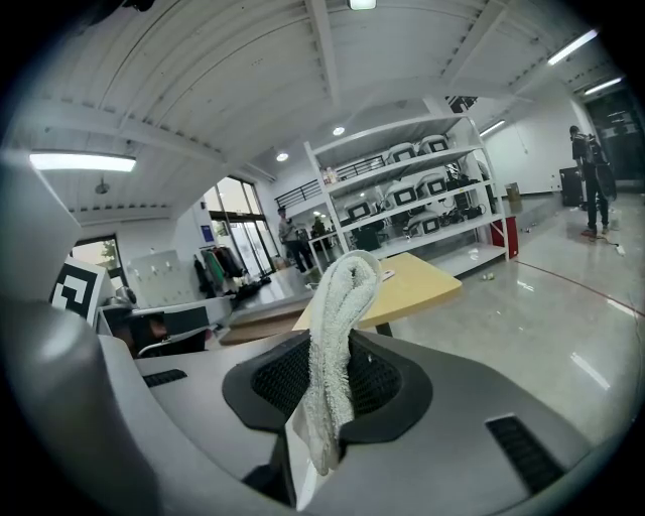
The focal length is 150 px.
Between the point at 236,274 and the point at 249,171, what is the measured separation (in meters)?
4.99

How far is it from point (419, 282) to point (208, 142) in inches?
109.27

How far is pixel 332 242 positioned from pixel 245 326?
507.7 cm

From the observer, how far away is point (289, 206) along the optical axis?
7.54m

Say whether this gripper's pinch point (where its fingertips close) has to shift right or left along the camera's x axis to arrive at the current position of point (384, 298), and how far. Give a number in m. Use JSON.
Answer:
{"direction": "right", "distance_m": 0.199}

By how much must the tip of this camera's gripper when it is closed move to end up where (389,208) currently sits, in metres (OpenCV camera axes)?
(0.640, -0.554, 1.400)

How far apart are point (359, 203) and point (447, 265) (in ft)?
4.30

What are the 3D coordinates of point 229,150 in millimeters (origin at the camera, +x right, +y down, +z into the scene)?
(-1571, -1651, 1860)

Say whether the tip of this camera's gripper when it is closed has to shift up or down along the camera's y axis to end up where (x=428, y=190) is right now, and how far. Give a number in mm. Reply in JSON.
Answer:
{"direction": "up", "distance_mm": 747}

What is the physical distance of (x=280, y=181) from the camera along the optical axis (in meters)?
7.32

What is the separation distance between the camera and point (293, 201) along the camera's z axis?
7480 mm

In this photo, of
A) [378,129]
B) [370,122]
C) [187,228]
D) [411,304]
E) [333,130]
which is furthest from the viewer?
[333,130]

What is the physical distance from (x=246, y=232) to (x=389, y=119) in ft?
21.69

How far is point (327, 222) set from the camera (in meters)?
7.51

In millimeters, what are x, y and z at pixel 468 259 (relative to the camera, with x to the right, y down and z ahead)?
(1675, 47, 1466)

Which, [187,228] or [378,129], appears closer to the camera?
[378,129]

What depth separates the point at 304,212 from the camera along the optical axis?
7477 millimetres

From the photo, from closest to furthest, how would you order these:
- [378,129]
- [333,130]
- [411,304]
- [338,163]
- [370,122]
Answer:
[411,304] → [378,129] → [338,163] → [370,122] → [333,130]

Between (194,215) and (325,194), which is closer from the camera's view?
(325,194)

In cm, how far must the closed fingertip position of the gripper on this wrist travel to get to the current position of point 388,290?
50.3

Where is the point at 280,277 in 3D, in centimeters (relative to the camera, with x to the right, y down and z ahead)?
(-147.2, 66.8, 447.0)

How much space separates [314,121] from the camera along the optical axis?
1.71 meters

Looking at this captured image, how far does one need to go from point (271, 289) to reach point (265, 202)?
17.383 feet

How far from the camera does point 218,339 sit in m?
2.17

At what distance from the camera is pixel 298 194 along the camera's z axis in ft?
24.11

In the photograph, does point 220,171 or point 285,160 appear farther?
point 285,160

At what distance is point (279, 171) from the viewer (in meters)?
7.20
